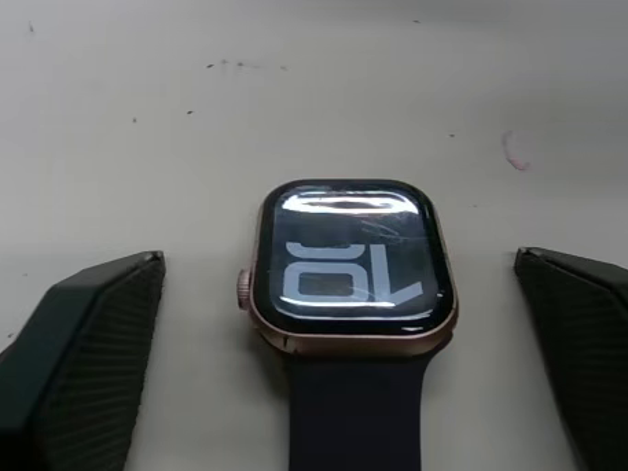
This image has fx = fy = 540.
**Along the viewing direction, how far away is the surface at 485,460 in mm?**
88 mm

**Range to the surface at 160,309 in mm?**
101 mm

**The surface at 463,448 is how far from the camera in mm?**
89 mm

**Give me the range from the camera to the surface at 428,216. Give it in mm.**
98 mm

